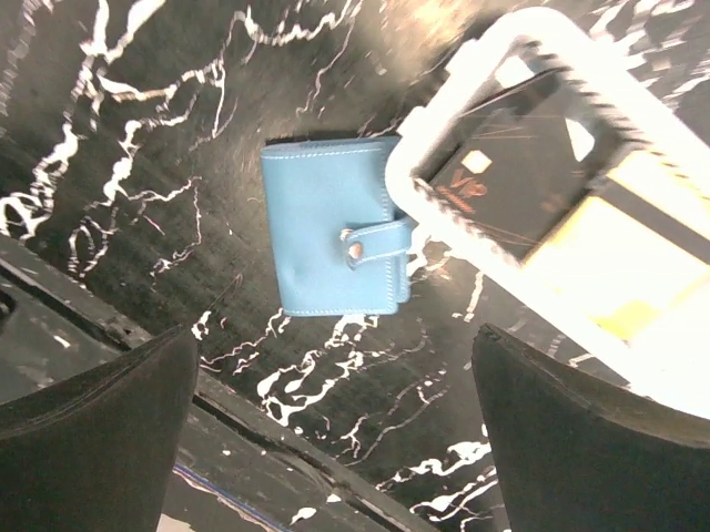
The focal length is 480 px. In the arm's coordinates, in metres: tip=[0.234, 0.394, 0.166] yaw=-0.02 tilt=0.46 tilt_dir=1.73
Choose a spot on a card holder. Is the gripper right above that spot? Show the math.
Card holder: pixel (341, 229)
Going straight down, the gripper lands at: (353, 209)
Offset right in the image ~ -0.007 m
Offset up in the image ~ -0.013 m
Image right, in the arm's axes = (cos(yaw), sin(yaw)) = (cos(-0.02), sin(-0.02)) = (1.000, -0.020)
Image up, in the arm's axes = (-sin(yaw), cos(yaw)) = (0.020, 1.000)
Move = offset right * image right + offset up * image up = -0.007 * (1.000, -0.020) + (-0.013) * (0.020, 1.000) = (-0.007, -0.013) m
New position = tip + move = (0.234, 0.394) + (-0.007, -0.013) = (0.227, 0.381) m
Length of the move = sqrt((-0.007)**2 + (-0.013)**2) = 0.015 m
Lined up (within 0.02 m)? 0.015 < 0.02, so yes
